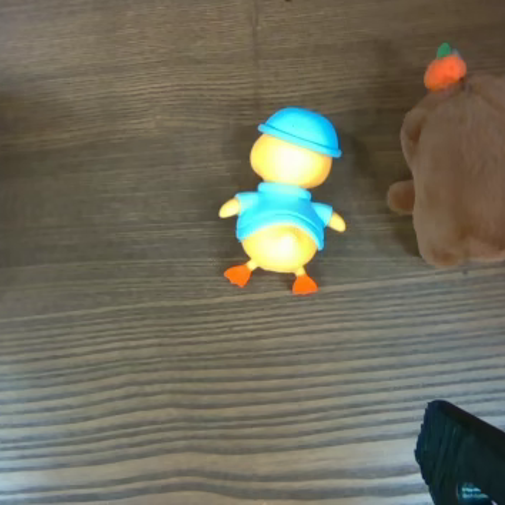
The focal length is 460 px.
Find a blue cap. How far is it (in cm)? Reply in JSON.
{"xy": [297, 124], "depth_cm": 27.8}
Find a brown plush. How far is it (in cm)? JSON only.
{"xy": [497, 197], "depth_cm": 24.2}
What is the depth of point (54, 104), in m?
0.335
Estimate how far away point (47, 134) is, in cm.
33.3
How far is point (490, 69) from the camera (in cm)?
32.5
